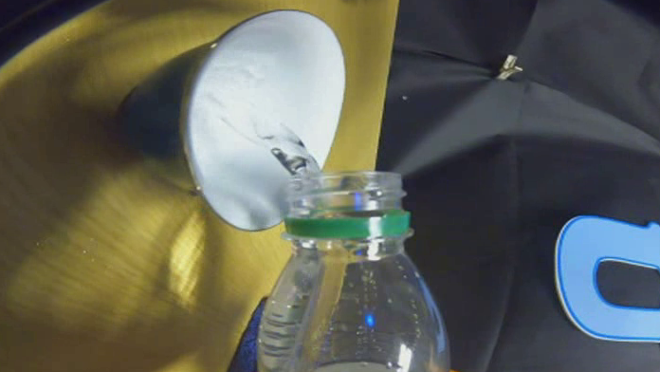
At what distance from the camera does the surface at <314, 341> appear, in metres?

0.072 meters

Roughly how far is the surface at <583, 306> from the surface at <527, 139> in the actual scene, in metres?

0.407 meters

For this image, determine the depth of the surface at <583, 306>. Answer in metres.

0.282 meters

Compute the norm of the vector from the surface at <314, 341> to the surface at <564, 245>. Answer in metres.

0.517 meters

